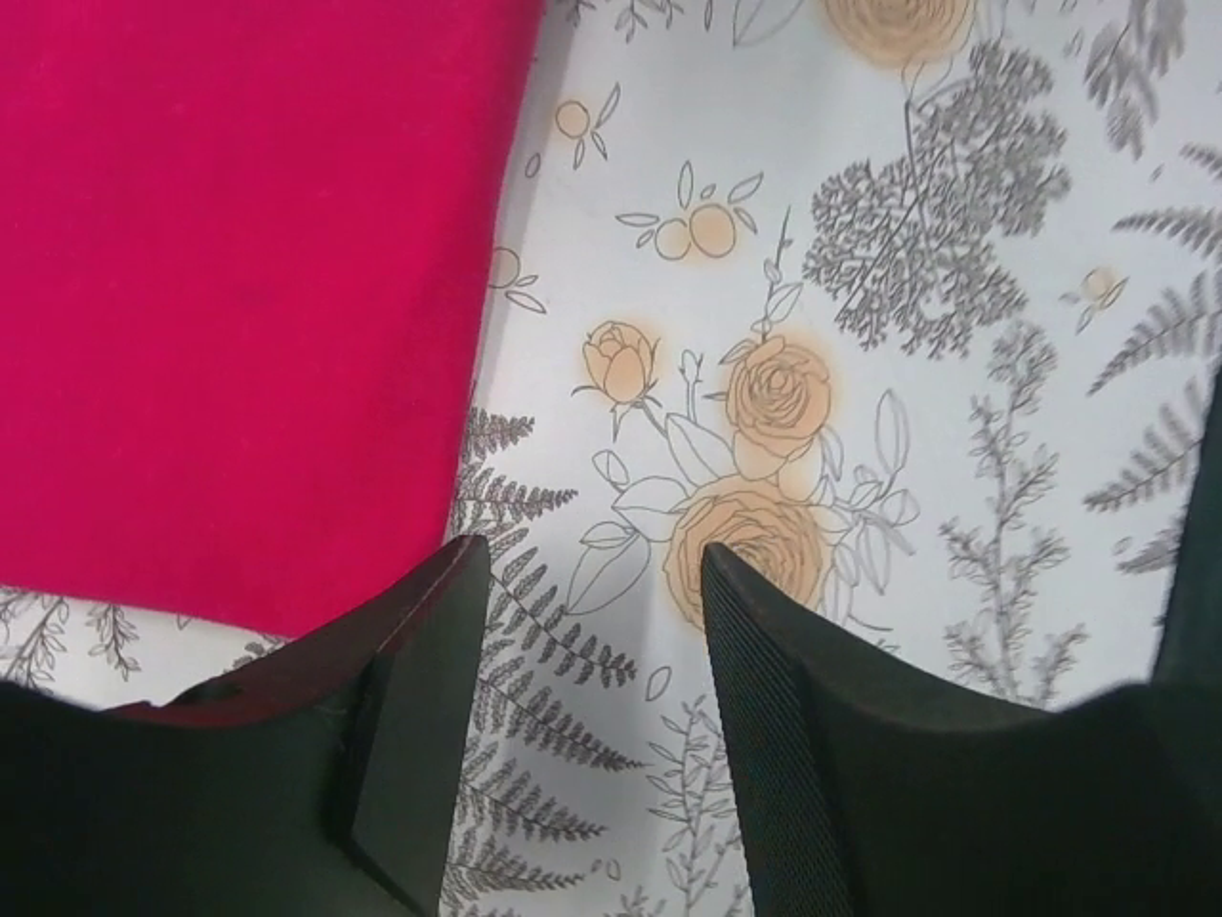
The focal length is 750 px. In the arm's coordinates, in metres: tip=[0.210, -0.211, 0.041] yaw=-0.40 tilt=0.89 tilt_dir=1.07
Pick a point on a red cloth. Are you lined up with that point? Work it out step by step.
Red cloth: pixel (230, 287)
Going straight down, the gripper lands at: (576, 542)
Offset right in the image ≈ -0.074 m
Offset up in the image ≈ 0.054 m
Image right, in the arm's axes = (cos(yaw), sin(yaw)) = (cos(-0.40), sin(-0.40)) = (0.921, -0.389)
Image up, in the arm's axes = (-sin(yaw), cos(yaw)) = (0.389, 0.921)
Move = offset right · image right + offset up · image up = -0.074 · (0.921, -0.389) + 0.054 · (0.389, 0.921) = (-0.047, 0.079) m
Target = tip + move = (0.210, -0.211) + (-0.047, 0.079) = (0.163, -0.132) m
Distance to move = √((-0.047)² + 0.079²) = 0.092 m
Lined up (within 0.02 m)? 0.092 ≥ 0.02, so no
